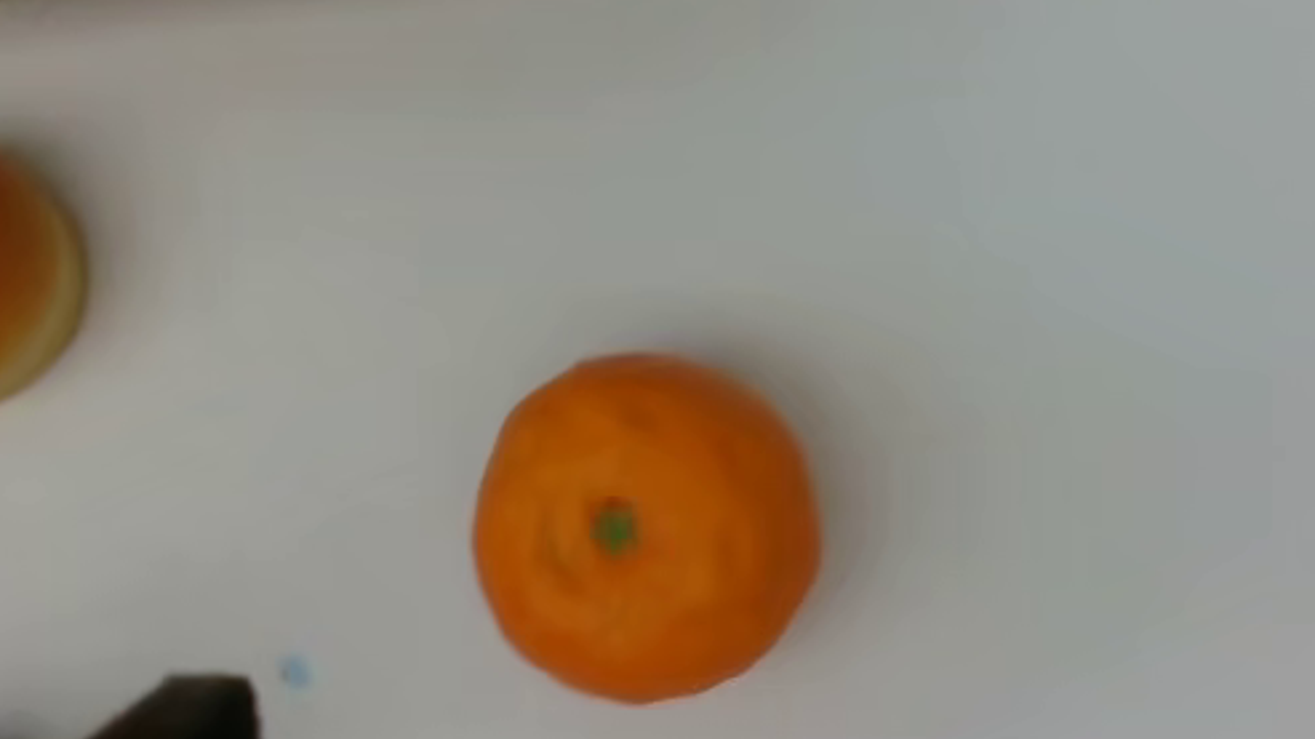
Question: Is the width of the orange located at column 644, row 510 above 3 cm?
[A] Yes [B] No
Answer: A

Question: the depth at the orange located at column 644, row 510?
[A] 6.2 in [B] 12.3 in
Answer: B

